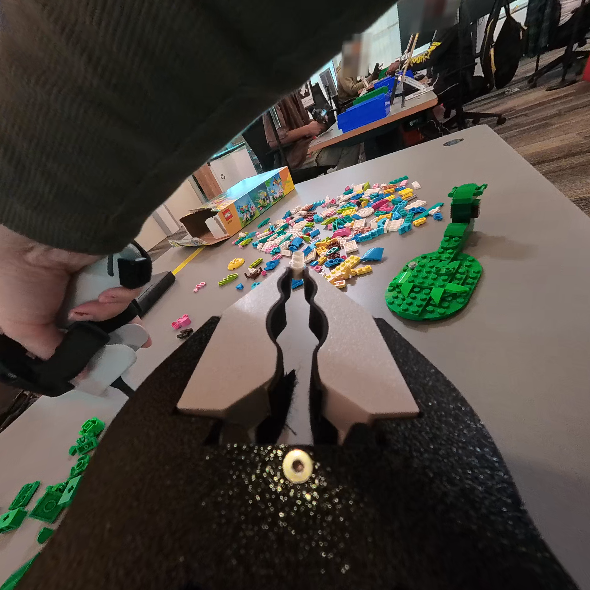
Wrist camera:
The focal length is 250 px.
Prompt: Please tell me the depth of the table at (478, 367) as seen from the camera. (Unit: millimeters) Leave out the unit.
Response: 153

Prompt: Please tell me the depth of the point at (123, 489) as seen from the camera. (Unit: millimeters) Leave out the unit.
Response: 49

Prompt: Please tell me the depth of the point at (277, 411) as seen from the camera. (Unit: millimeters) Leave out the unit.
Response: 180

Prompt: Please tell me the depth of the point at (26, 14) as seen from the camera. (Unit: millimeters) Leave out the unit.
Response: 71

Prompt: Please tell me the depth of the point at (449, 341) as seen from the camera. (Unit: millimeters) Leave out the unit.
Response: 173

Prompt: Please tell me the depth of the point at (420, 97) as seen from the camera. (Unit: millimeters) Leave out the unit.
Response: 1529

